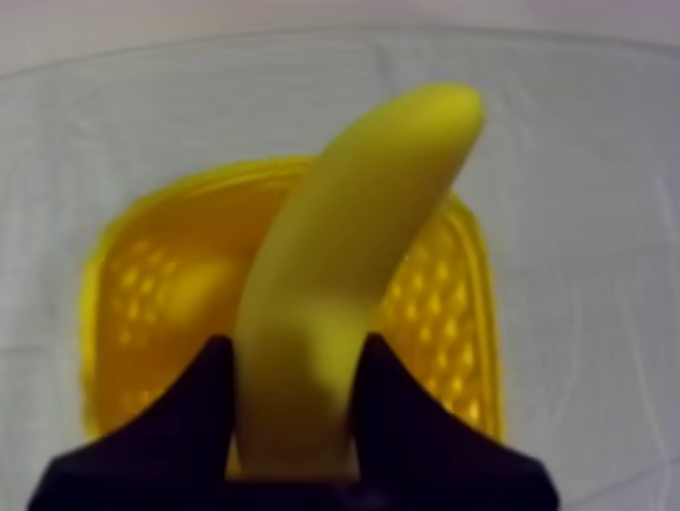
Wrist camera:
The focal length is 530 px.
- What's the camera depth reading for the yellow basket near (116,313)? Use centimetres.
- 21.1 cm
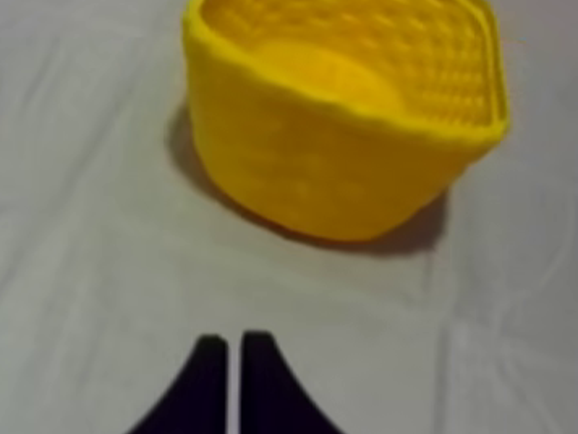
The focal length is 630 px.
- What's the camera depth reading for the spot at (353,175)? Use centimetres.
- 31.7 cm
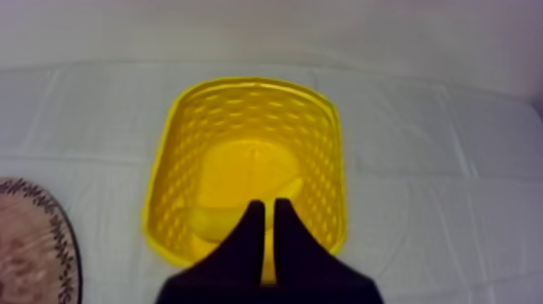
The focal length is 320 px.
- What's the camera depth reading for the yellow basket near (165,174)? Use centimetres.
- 30.2 cm
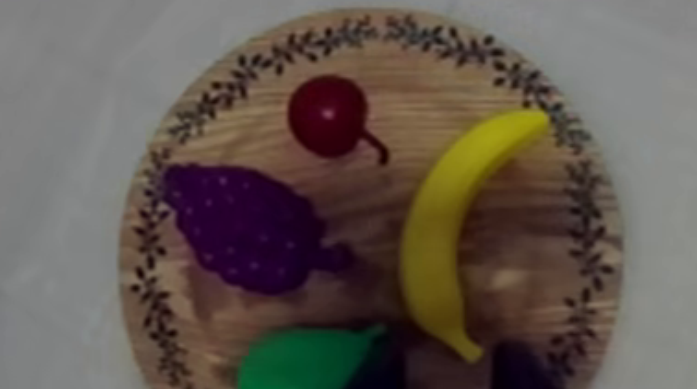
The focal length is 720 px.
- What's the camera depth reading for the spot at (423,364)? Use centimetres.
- 40.1 cm
